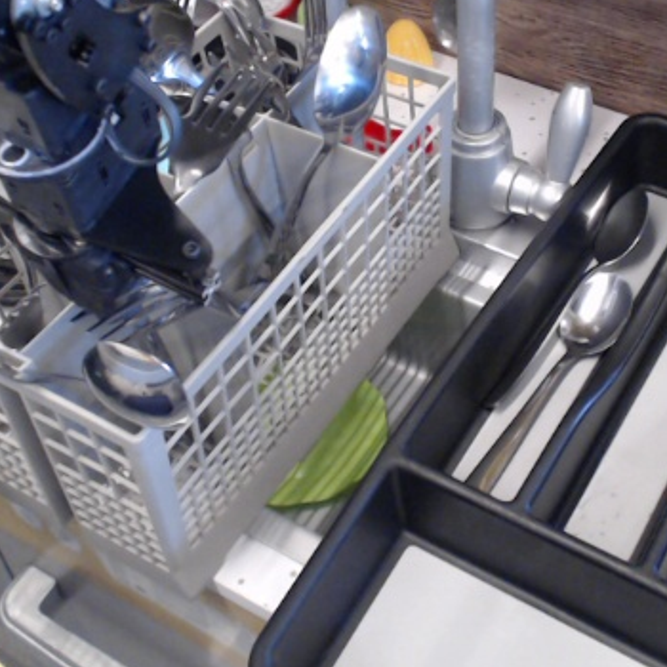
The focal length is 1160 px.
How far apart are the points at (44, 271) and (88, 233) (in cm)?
4.8
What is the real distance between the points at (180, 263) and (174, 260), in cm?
0.2
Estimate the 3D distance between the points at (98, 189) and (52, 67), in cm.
7.8
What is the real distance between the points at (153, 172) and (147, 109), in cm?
2.2
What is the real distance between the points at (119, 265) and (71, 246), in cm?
3.2
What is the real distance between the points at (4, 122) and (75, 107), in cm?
2.5
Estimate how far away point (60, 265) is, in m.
0.402
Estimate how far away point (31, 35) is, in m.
0.268
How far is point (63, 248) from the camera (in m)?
0.399
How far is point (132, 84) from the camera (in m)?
0.347
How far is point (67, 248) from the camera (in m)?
0.403
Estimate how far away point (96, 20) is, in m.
0.295
